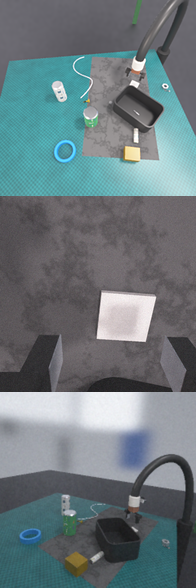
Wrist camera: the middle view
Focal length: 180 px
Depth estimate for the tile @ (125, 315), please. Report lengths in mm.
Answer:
Around 158 millimetres
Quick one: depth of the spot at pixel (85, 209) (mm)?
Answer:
Around 130 millimetres
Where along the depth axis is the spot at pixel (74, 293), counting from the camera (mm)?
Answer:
Around 155 millimetres
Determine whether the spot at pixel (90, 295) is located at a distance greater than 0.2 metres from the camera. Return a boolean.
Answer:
False
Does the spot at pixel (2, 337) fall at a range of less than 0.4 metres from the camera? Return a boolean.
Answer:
True
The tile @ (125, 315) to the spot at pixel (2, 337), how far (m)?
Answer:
Around 0.118 metres
